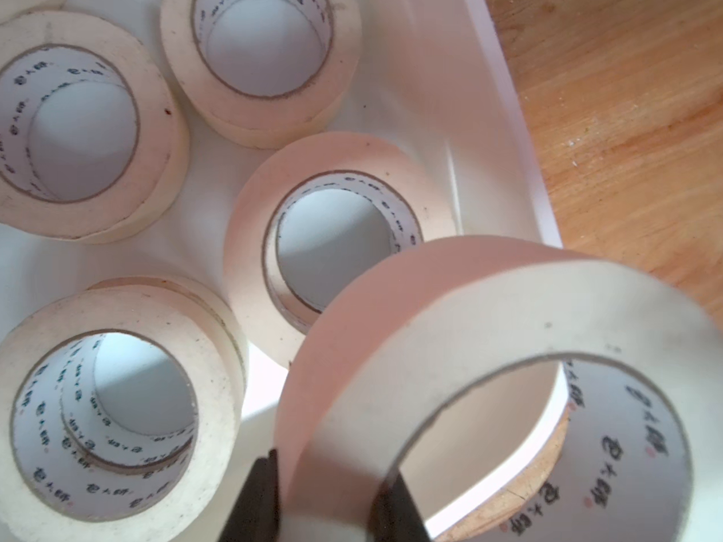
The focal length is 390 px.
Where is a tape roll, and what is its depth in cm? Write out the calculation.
Pixel: (53, 49)
Opposite edges: (53, 237), (81, 13)
Size in pixels = sqrt((81 - 53)^2 + (237 - 13)^2) = 226 px
Actual size ≈ 11.3 cm
Distance = focal length * actual size / size in pixels = 390 * 11.3 / 226 = 19.5 cm
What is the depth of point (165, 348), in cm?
17.5
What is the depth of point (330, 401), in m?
0.073
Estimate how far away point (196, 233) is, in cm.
24.7
